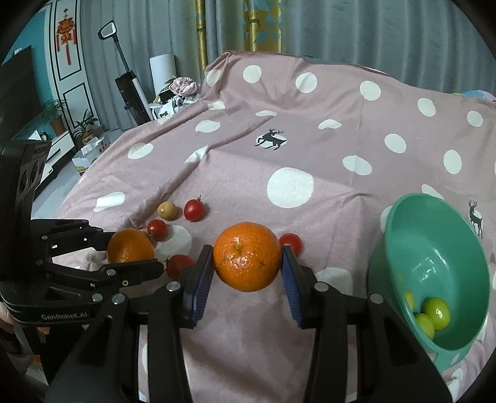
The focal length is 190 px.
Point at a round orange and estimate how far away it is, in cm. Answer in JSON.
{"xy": [247, 249], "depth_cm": 9.9}
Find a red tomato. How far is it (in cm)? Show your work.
Position in the image: (291, 240)
Edges: (281, 235), (301, 249)
Size in pixels = √((301 − 281)² + (249 − 235)²) = 24 px
True size ≈ 2.8 cm
Depth = focal length × true size ÷ size in pixels = 190 × 2.8 ÷ 24 = 22.2 cm
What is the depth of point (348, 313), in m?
0.06
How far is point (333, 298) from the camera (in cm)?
6.6
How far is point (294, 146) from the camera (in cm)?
39.2
